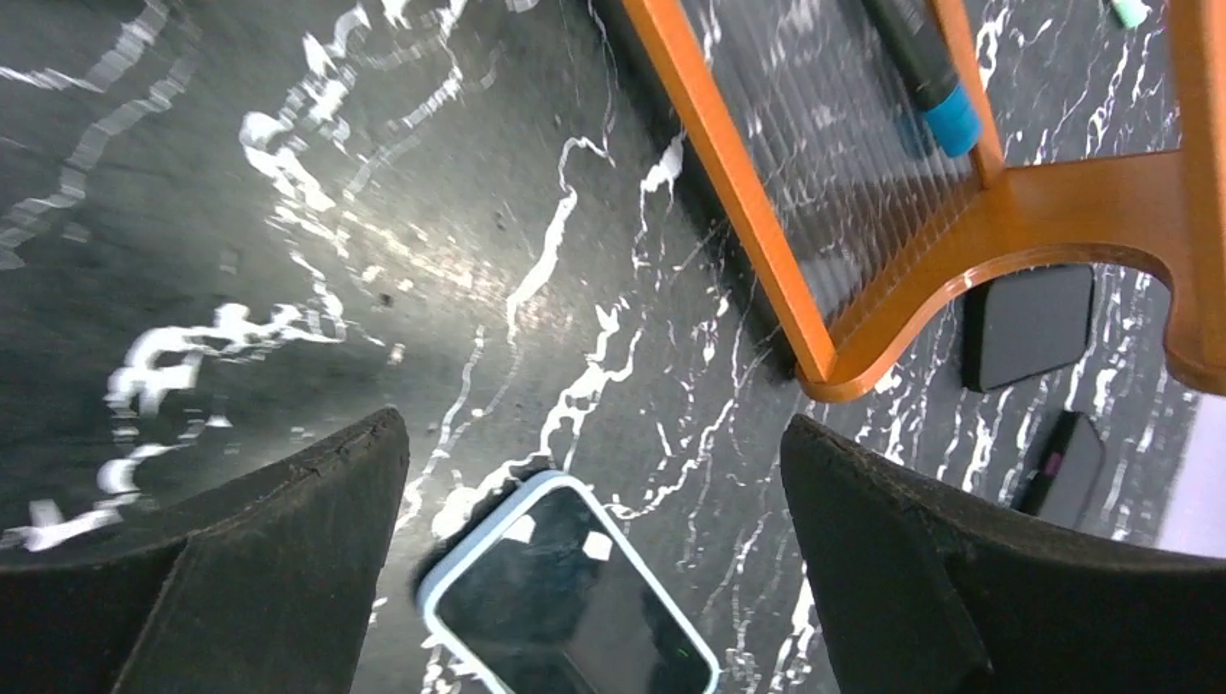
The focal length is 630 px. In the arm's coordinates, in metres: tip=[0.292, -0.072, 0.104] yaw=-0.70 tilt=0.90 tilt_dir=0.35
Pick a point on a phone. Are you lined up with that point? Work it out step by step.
Phone: pixel (547, 606)
Spot straight below the gripper: (459, 374)
Offset right in the image ≈ 0.030 m
Offset up in the image ≈ -0.093 m
Image right, in the arm's axes = (cos(yaw), sin(yaw)) = (cos(-0.70), sin(-0.70)) = (0.765, -0.644)
Image up, in the arm's axes = (-sin(yaw), cos(yaw)) = (0.644, 0.765)
Move = offset right · image right + offset up · image up = 0.030 · (0.765, -0.644) + (-0.093) · (0.644, 0.765) = (-0.037, -0.090) m
Goal = tip + move = (0.292, -0.072) + (-0.037, -0.090) = (0.255, -0.162) m
Distance to move = √((-0.037)² + (-0.090)²) = 0.097 m
Lined up (within 0.02 m)? 0.097 ≥ 0.02, so no
